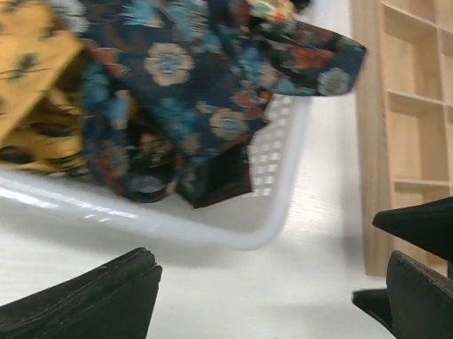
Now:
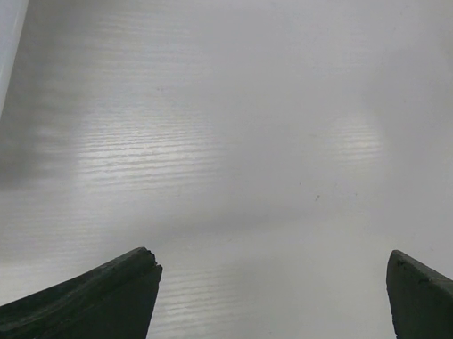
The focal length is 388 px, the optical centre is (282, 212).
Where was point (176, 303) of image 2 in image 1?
[174, 246]
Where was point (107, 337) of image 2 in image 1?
on the gripper
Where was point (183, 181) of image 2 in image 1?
hidden
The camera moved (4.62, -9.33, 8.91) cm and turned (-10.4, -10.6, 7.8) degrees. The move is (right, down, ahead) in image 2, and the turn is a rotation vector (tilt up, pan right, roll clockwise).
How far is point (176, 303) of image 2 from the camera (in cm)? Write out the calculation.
Same point in image 1: (174, 246)
Lens distortion: small
Without the rotation = (174, 246) rotated by (10.4, 10.6, -7.8) degrees = (249, 185)
Shift in y = 185 - 303 = -118 px
Pixels from centre = 185 - 212 = -27 px
Depth = (focal length · move down - pixels from centre · move ahead) / shift = (388 · (-9.33) - (-27) · 8.91) / (-118) = (-3620.04 - (-240.57)) / (-118) = -3379.47 / (-118) = 28.6 cm
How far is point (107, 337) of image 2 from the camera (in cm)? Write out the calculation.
Same point in image 1: it moves with the camera, so can't triangulate
Depth ≈ 10.7 cm
